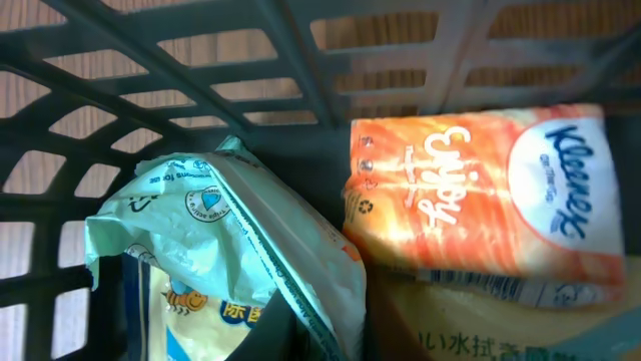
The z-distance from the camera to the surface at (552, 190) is 3.2 in.
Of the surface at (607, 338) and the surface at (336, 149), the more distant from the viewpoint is the surface at (336, 149).
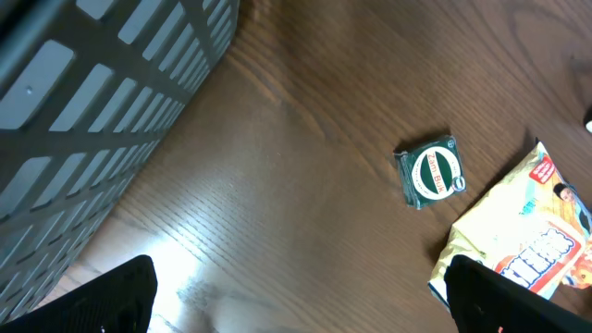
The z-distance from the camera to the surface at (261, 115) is 12.3 in.
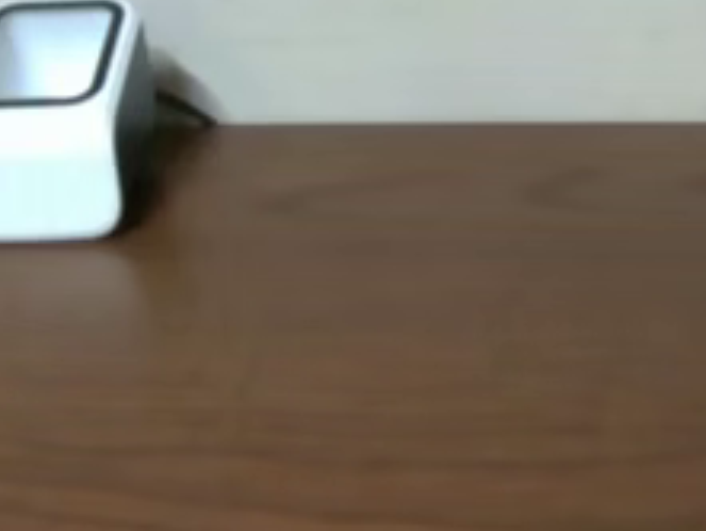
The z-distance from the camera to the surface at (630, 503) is 13.0 in.
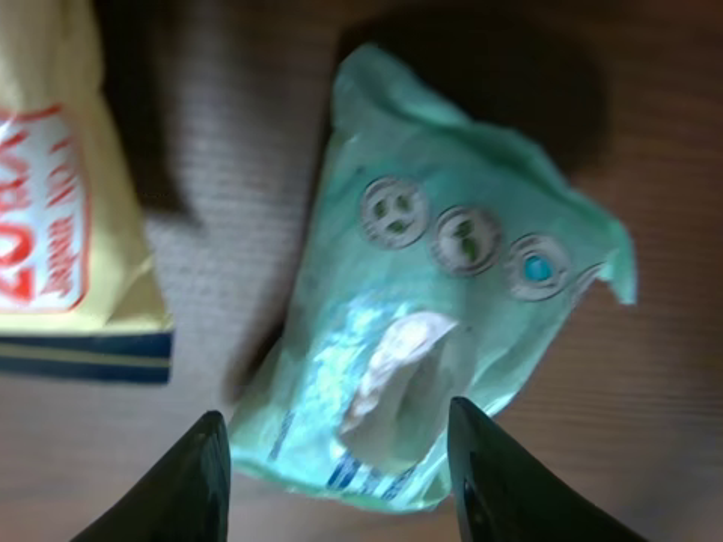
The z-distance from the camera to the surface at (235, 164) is 4.5 in.
